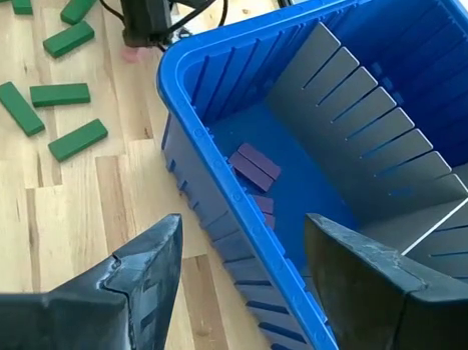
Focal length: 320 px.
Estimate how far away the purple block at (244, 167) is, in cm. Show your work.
Physical span ~ 7.7 cm
Opposite edges: (230, 157), (270, 186)
Span in the image = sqrt((270 - 230)**2 + (186 - 157)**2) = 49 px
Depth = focal length * physical span / span in the image = 320 * 7.7 / 49 = 50.3 cm
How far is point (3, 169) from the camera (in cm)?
40.0
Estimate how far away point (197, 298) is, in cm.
43.1
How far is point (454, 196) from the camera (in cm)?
38.1
